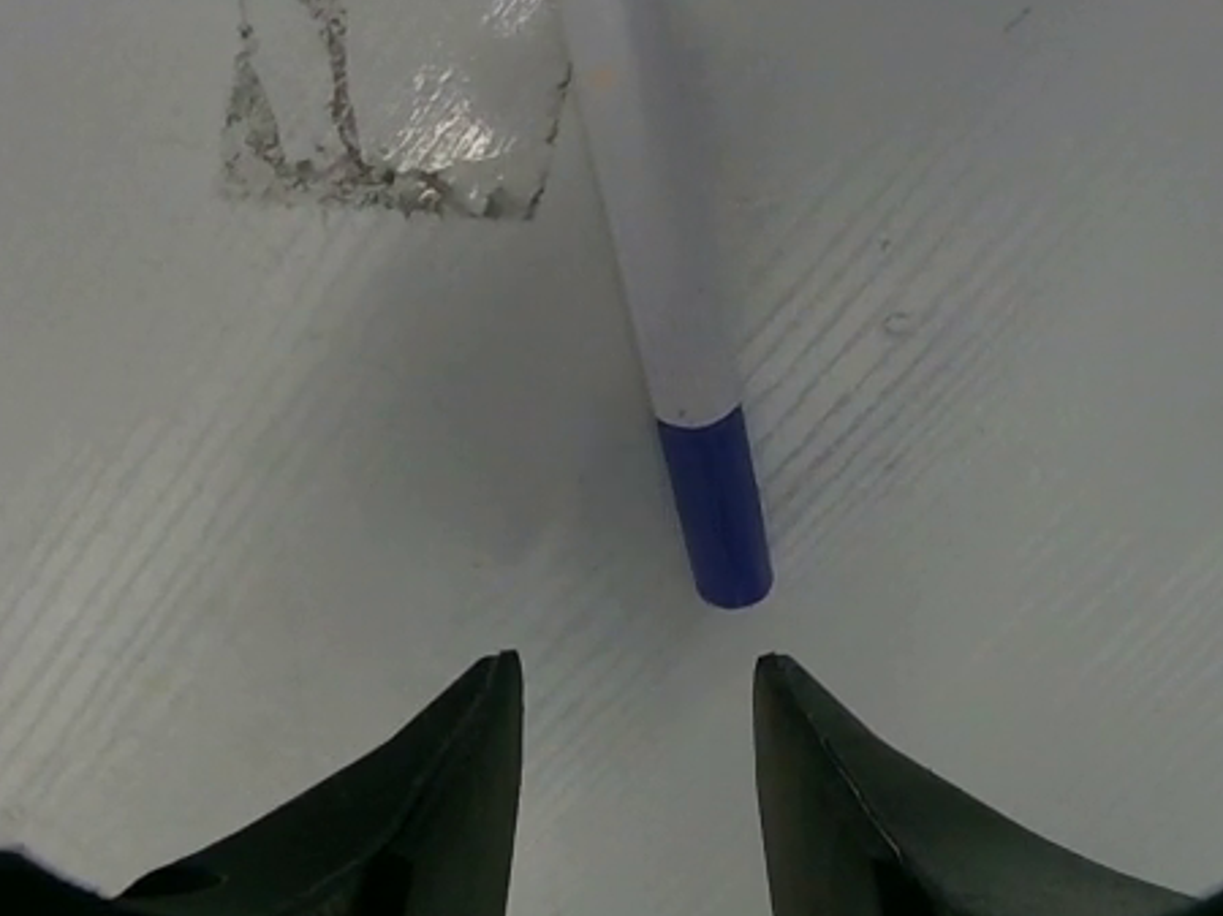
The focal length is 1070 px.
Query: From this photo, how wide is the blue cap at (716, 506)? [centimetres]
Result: approximately 1.2 cm
